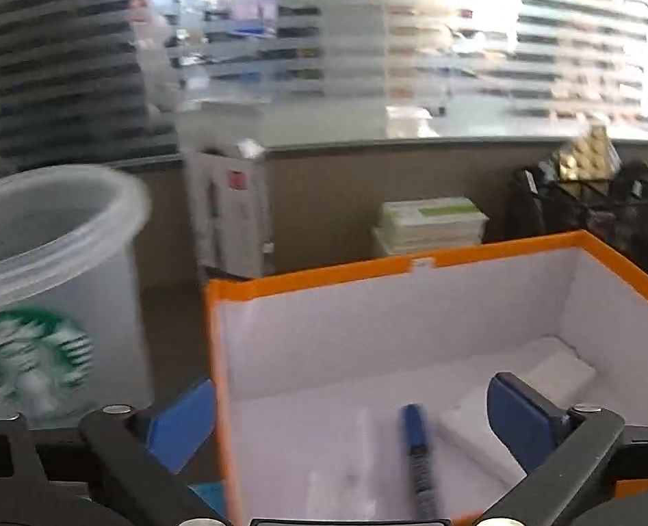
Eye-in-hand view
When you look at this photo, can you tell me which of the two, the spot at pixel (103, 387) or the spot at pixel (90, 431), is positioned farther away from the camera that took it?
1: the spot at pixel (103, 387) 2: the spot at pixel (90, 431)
1
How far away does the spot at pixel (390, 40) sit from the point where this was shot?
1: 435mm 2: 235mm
1
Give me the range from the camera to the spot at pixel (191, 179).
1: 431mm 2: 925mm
1
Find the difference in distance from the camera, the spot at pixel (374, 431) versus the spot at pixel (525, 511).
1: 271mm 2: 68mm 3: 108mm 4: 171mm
1
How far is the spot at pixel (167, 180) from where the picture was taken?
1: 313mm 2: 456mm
2
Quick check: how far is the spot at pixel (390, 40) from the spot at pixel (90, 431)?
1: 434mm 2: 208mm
1
